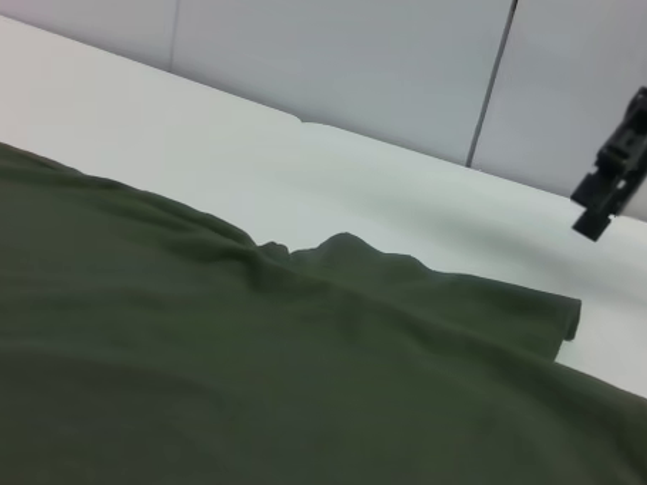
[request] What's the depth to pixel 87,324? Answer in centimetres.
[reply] 44.8 cm or so.
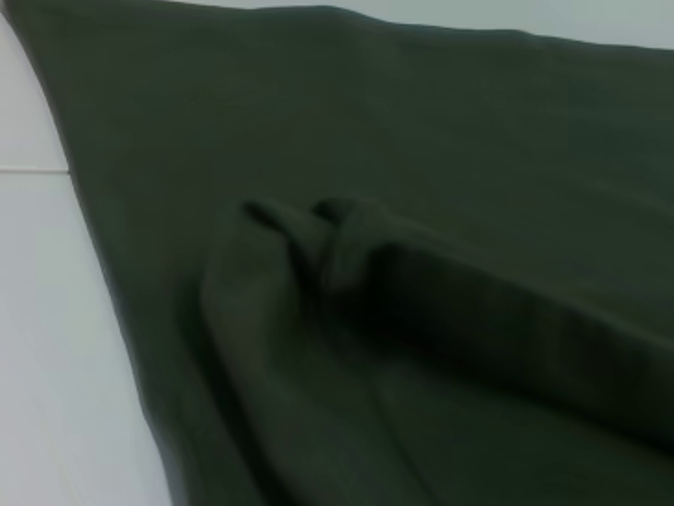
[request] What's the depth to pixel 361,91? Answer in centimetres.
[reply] 44.4 cm or so.
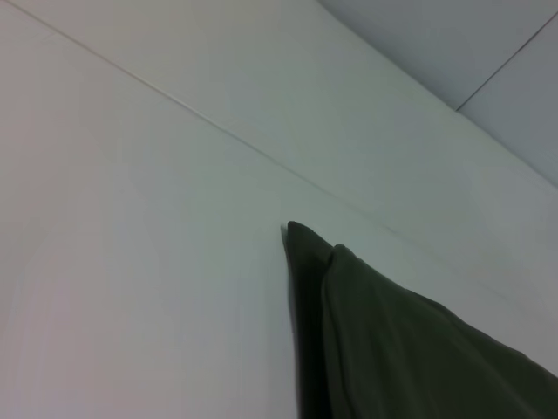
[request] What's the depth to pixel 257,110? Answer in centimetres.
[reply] 44.6 cm or so.
